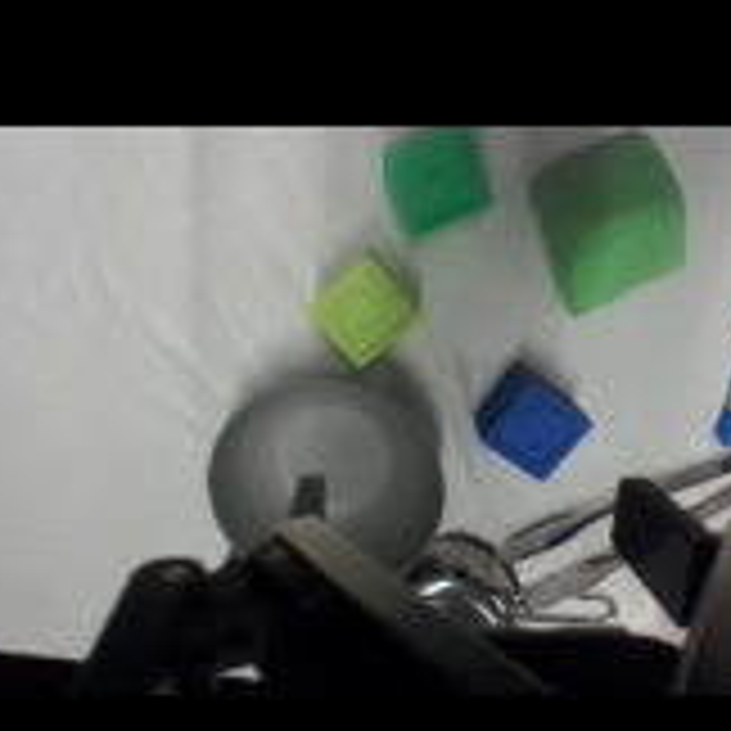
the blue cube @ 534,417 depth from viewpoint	0.38 metres
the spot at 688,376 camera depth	0.41 metres
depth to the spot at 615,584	0.45 metres
